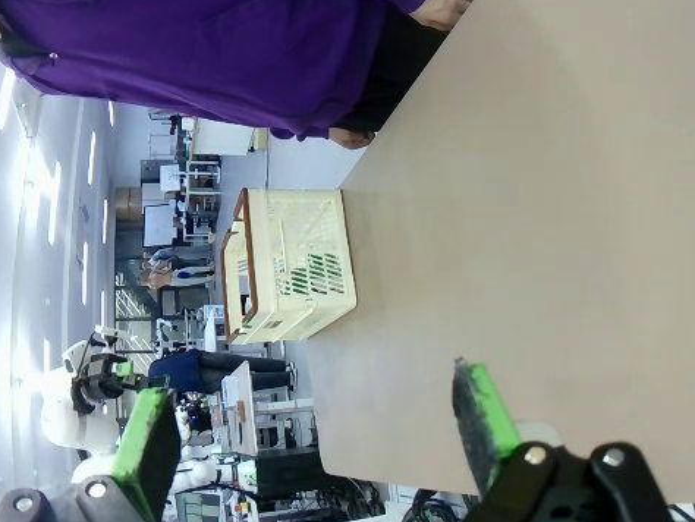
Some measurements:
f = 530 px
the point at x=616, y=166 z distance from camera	0.400 metres
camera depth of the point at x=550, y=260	0.479 metres
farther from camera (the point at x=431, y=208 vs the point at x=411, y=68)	The point at x=411, y=68
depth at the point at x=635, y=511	0.083 metres
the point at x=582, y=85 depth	0.428 metres
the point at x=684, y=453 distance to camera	0.329 metres
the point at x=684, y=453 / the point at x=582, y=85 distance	0.317 metres
